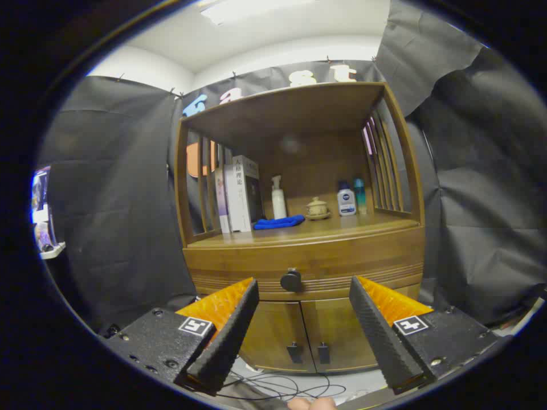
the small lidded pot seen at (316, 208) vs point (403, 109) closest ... small lidded pot seen at (316, 208)
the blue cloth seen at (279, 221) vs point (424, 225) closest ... point (424, 225)
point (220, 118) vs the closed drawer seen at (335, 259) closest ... closed drawer seen at (335, 259)
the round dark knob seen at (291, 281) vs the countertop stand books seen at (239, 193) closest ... round dark knob
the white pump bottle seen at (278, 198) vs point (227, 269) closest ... point (227, 269)
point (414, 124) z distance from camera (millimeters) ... 711
